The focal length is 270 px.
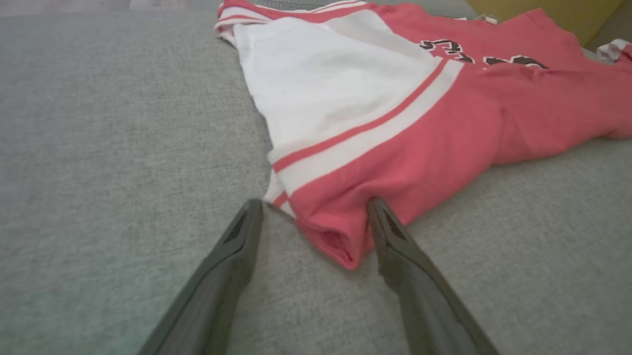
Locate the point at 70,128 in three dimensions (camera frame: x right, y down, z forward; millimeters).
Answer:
(-104, -21, 110)

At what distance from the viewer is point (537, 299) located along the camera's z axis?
9.8 cm

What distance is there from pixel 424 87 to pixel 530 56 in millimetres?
212

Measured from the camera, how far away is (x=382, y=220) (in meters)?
0.090

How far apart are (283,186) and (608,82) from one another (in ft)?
1.078

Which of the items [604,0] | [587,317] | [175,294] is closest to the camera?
[175,294]

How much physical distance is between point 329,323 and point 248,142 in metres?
0.081

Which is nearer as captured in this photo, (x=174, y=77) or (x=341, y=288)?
(x=341, y=288)

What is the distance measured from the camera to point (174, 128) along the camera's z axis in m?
0.119

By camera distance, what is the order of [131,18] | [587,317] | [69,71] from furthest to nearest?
1. [131,18]
2. [69,71]
3. [587,317]

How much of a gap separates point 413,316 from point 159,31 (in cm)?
22.3

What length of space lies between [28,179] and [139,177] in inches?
1.49

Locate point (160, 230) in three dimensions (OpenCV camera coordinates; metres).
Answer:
(-0.052, 0.018, 0.089)

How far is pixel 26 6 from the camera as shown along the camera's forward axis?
93.1 cm

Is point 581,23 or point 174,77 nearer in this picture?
point 174,77

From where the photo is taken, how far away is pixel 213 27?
0.198 m

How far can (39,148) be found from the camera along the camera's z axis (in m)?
0.101

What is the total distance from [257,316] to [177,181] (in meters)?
0.059

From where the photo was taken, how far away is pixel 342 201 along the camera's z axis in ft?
0.328

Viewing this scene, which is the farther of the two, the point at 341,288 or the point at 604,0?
the point at 604,0

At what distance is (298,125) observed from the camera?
120 millimetres

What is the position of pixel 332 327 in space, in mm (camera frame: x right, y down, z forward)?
(5, 46, 80)

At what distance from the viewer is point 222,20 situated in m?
0.189
